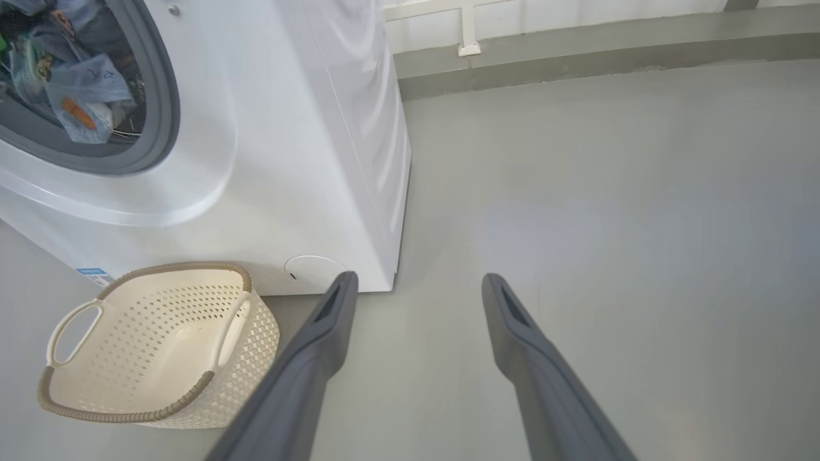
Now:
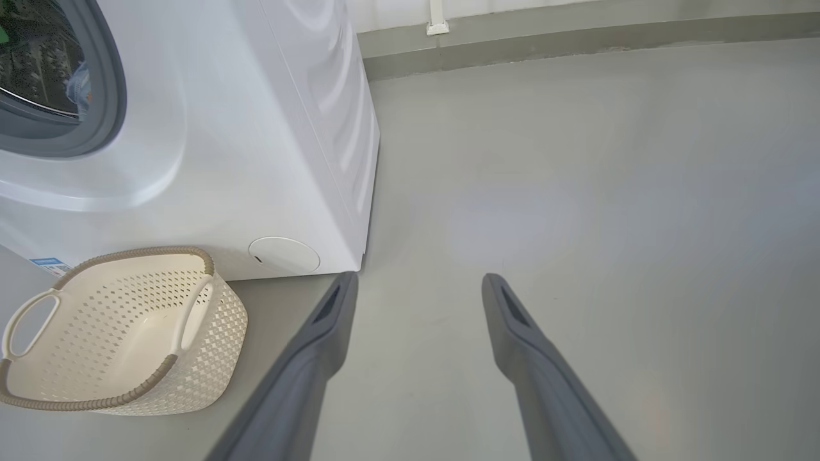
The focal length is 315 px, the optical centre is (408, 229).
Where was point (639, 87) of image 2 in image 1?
[679, 106]
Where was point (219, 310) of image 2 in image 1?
[254, 326]
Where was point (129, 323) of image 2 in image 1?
[165, 333]
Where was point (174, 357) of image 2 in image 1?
[211, 374]
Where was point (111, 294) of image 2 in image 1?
[150, 305]
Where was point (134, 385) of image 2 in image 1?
[172, 401]
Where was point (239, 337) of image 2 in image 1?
[271, 353]
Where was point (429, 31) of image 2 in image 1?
[461, 52]
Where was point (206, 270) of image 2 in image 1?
[244, 287]
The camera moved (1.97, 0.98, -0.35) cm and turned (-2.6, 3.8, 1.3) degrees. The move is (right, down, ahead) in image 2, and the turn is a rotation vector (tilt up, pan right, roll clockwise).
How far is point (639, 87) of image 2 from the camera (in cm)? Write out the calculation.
Same point in image 1: (679, 106)
Lens distortion: too large to triangulate
Estimated depth: about 73.4 cm
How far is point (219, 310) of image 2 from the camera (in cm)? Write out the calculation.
Same point in image 1: (254, 326)
Lens distortion: small
Corrected for the turn = (254, 326) rotated by (2.6, -3.8, -1.3) degrees = (232, 317)
Shift in x = 232 - 219 = 13 px
Pixels from centre = 232 - 408 = -176 px
Depth = (focal length * move right - pixels from centre * move ahead) / shift = (315 * 1.97 - (-176) * (-0.35)) / 13 = (620.55 - 61.6) / 13 = 558.95 / 13 = 43.0 cm
